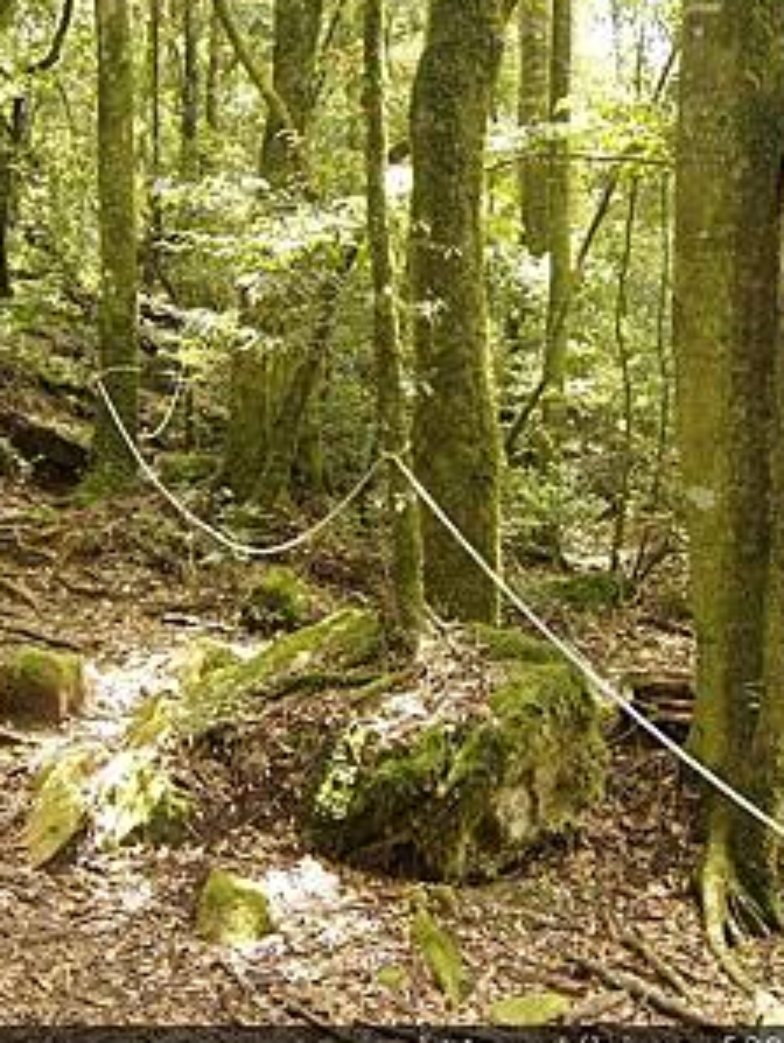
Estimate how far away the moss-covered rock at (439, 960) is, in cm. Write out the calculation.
Edge pixels: (414, 910), (464, 997)
Physical span ~ 39.3 cm
Span in pixels = sqrt((464 - 414)**2 + (997 - 910)**2) = 100 px
Focal length ~ 1340 px
Distance = focal length * physical span / span in pixels = 1340 * 39.3 / 100 = 526.6 cm
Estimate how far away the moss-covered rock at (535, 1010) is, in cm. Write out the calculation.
Edge pixels: (487, 1013), (572, 1005)
Physical span ~ 31.5 cm
Span in pixels = sqrt((572 - 487)**2 + (1013 - 1005)**2) = 85 px
Distance = focal length * physical span / span in pixels = 1340 * 31.5 / 85 = 496.6 cm
